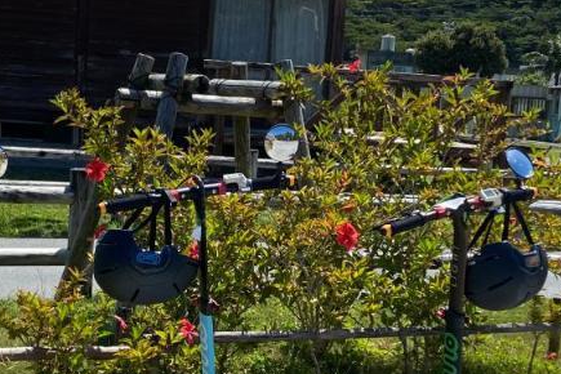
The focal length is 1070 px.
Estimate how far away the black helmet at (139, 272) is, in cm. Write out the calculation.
Opposite edges: (93, 267), (199, 267)
Real size ≈ 35.9 cm
Size in the image = 199 - 93 = 106 px
Depth = focal length * real size / size in the image = 1070 * 35.9 / 106 = 362.4 cm
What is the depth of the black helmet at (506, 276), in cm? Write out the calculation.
Opposite edges: (465, 274), (548, 274)
Real size ≈ 31.1 cm
Size in the image = 548 - 465 = 83 px
Depth = focal length * real size / size in the image = 1070 * 31.1 / 83 = 400.9 cm
